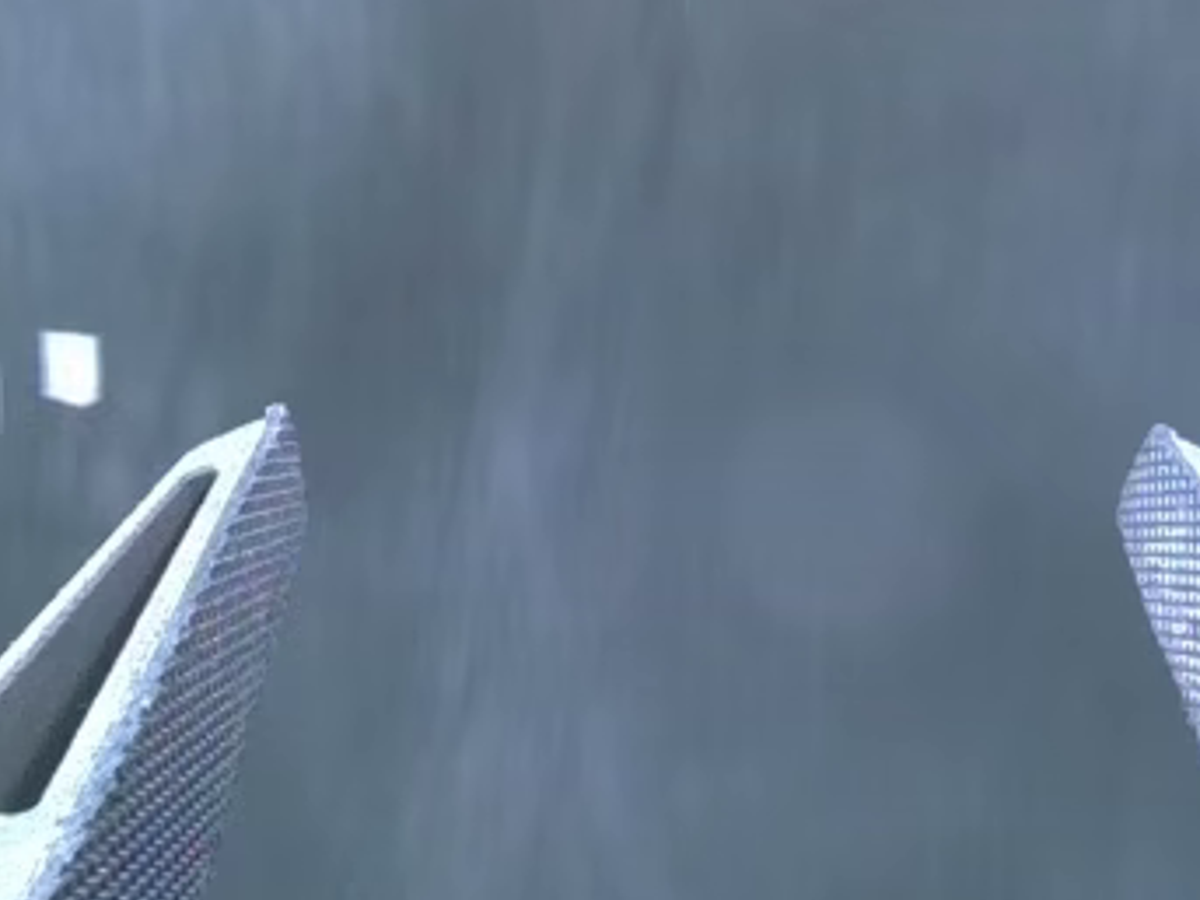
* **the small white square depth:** 364mm
